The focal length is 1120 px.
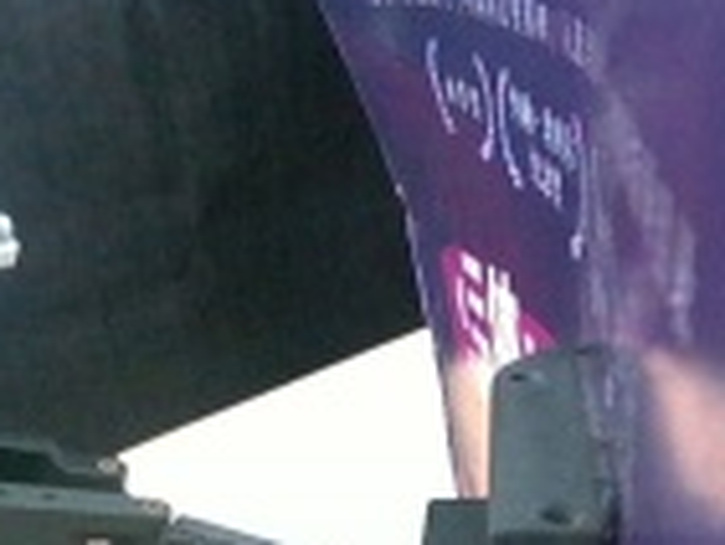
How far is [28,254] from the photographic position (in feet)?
4.17

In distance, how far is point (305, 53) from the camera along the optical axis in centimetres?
139.6

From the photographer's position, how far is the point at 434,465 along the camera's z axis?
524 mm

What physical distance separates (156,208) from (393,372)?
764 millimetres

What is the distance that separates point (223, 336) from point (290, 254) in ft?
0.43

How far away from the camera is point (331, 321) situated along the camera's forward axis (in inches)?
59.41

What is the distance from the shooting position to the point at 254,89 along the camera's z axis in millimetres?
1368

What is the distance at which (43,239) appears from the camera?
1275 millimetres

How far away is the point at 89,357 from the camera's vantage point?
1330 millimetres

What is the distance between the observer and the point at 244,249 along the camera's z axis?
1.41 metres

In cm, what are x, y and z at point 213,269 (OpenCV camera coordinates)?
(-17.2, 0.0, 139.0)

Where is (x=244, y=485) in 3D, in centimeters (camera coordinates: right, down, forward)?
(-5.3, 10.0, 53.1)

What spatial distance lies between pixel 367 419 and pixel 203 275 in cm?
83.1

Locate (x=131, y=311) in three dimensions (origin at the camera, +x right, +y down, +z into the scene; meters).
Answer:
(-0.259, 0.047, 1.342)

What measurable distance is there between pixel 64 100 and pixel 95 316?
0.786 ft

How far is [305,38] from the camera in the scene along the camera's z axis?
1392 millimetres
